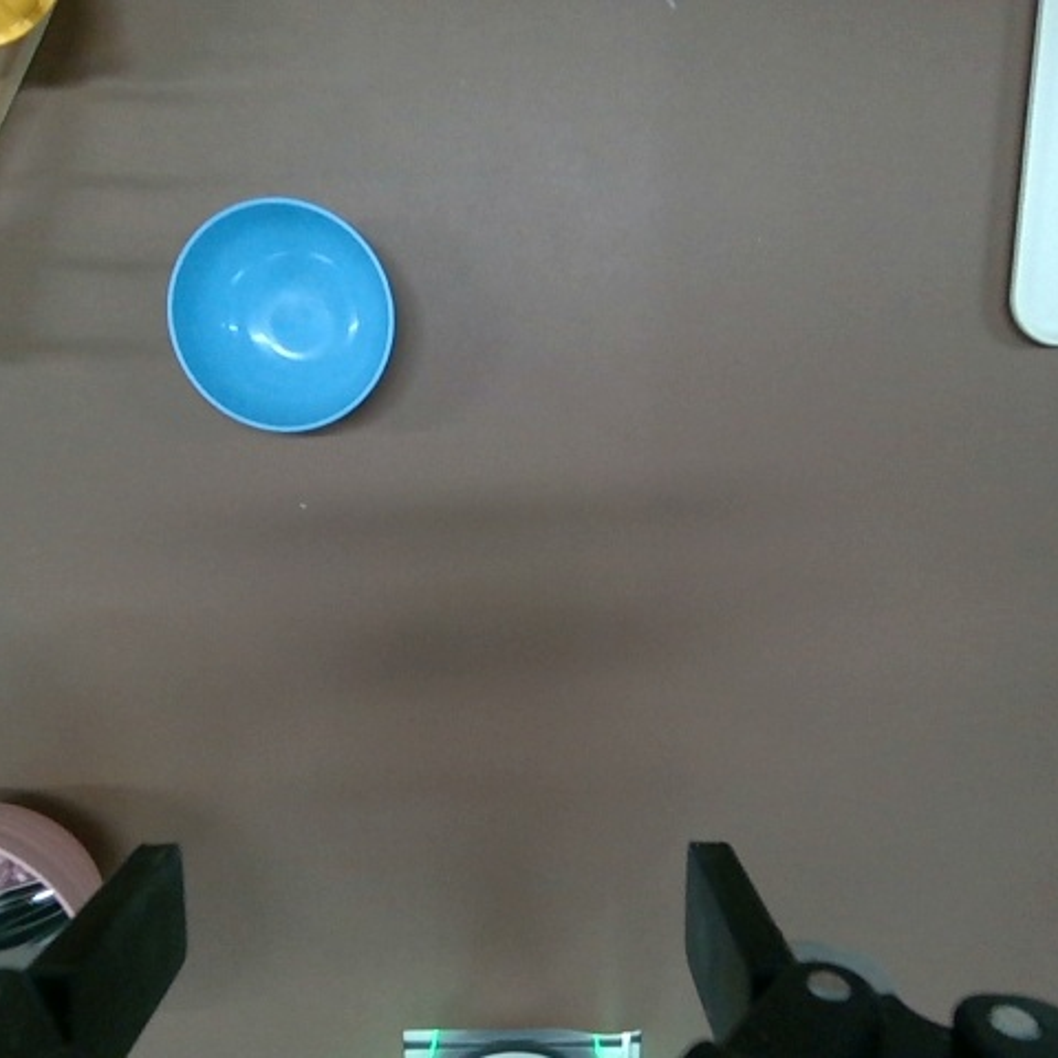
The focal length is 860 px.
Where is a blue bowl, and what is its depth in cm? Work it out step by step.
Location: (281, 320)
Edges: (281, 199), (281, 430)
Span in the image = 430 - 199 = 231 px
True span ≈ 13.4 cm
Depth = focal length * true span / span in the image = 860 * 13.4 / 231 = 49.9 cm
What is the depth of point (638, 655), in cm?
60.5
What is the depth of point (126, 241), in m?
0.541
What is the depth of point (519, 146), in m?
0.527
